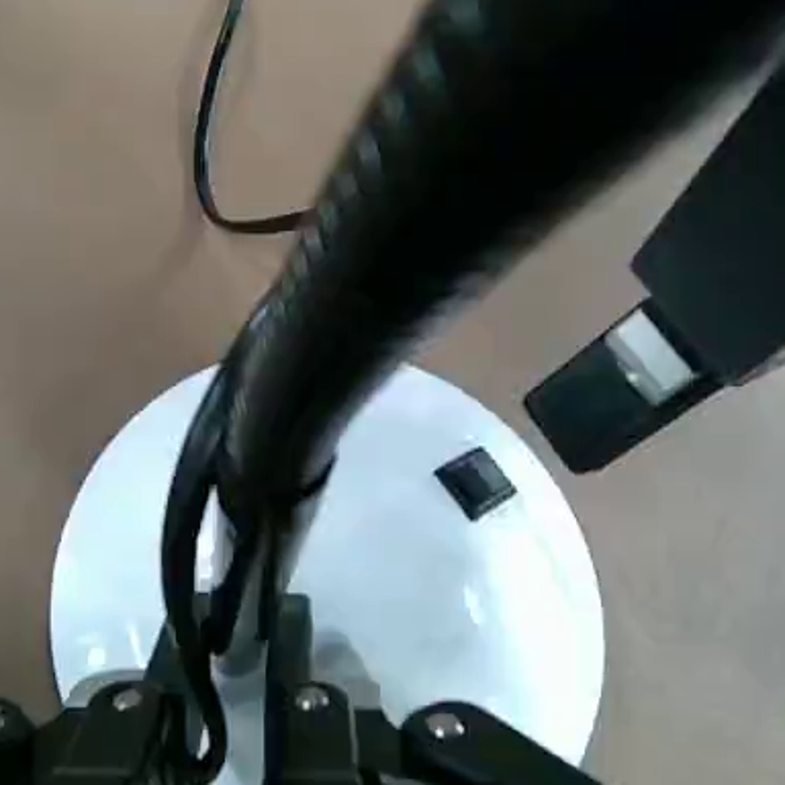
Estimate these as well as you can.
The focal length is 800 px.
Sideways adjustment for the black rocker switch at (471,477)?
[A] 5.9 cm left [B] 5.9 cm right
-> [B]
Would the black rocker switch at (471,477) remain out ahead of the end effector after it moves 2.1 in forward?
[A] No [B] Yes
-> [B]
